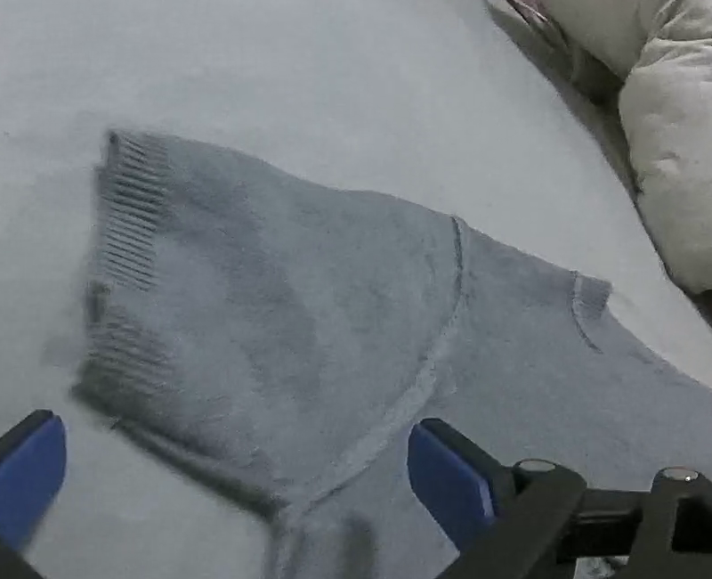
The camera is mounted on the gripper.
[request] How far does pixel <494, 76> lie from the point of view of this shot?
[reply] 0.659 meters.
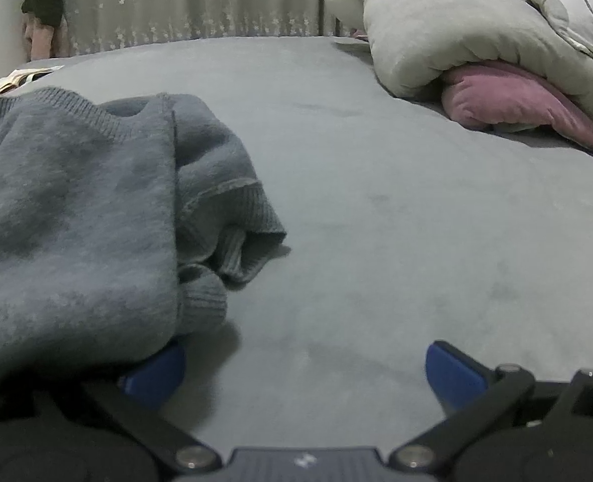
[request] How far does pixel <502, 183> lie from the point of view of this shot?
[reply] 0.268 meters.
